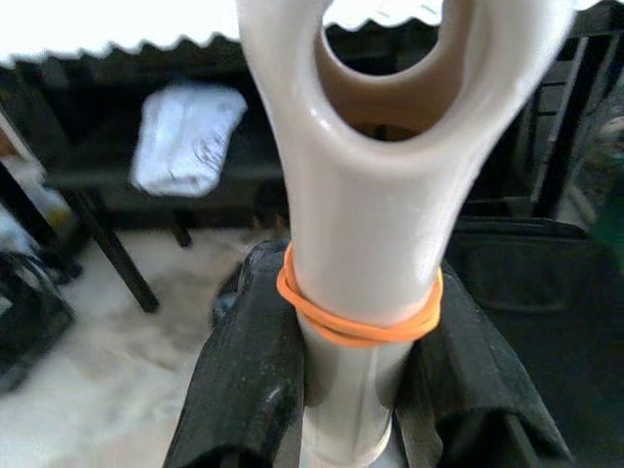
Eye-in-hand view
Operator: How far is the broom handle at pixel (366,243) from where the picture was taken?
Robot: 5.8 cm
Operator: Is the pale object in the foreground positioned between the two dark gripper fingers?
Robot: Yes
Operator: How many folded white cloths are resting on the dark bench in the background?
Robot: One
Operator: Of the two, the point at (7,229) and the point at (137,454), which one is farther back?
Robot: the point at (7,229)
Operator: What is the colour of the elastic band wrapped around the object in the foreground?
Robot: The elastic band is orange.
Operator: Distance from camera: which is greater, the point at (450,288) or the point at (35,155)?
Robot: the point at (35,155)
